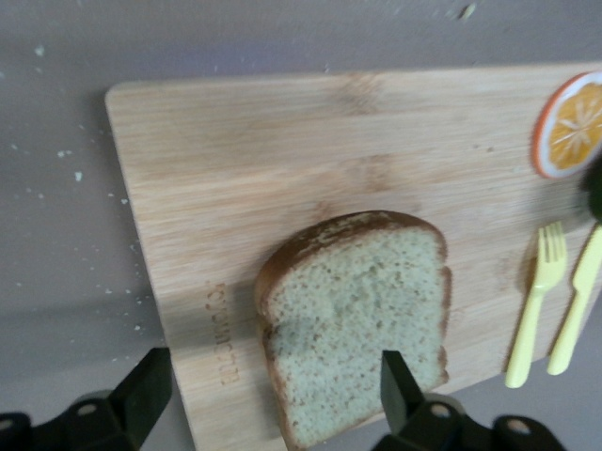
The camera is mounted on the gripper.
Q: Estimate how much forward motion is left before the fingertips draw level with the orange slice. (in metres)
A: 0.045 m.
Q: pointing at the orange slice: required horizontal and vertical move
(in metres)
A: Right by 0.158 m, up by 0.111 m.
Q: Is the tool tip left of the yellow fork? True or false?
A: True.
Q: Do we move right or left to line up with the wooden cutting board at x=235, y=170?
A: Left.
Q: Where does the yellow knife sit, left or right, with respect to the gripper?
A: Right.
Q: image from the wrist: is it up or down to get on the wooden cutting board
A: Up.
